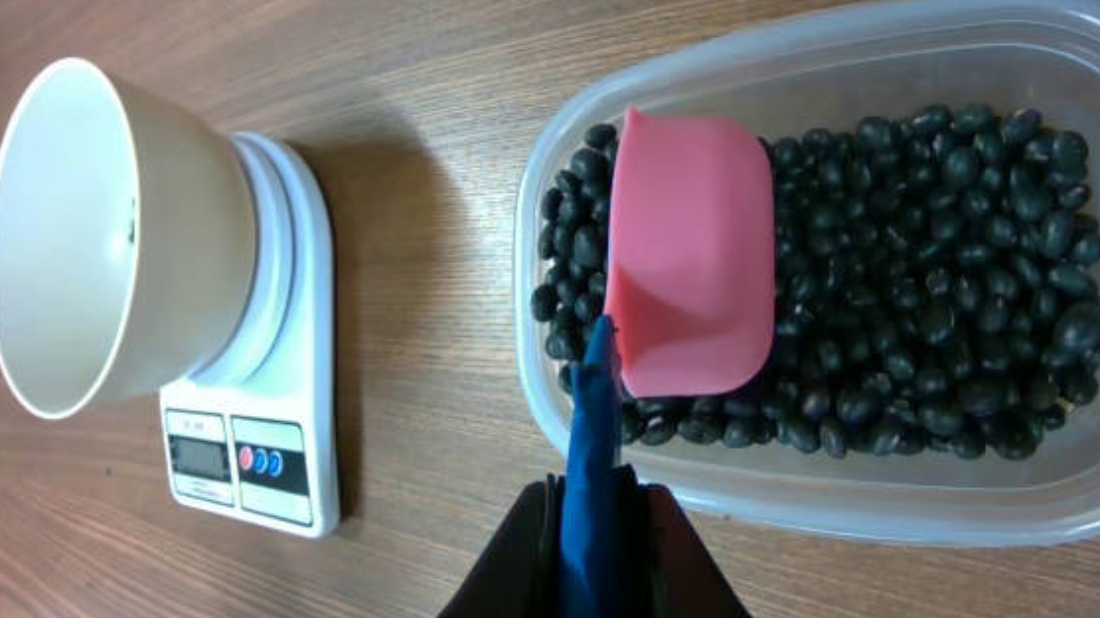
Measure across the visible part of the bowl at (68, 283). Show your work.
Actual size ≈ 13.9 cm
Edges: (119, 79), (119, 399)
Apparent size = 399 - 79 = 320 px
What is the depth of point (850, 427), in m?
0.169
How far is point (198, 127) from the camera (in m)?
0.302
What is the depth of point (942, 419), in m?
0.157
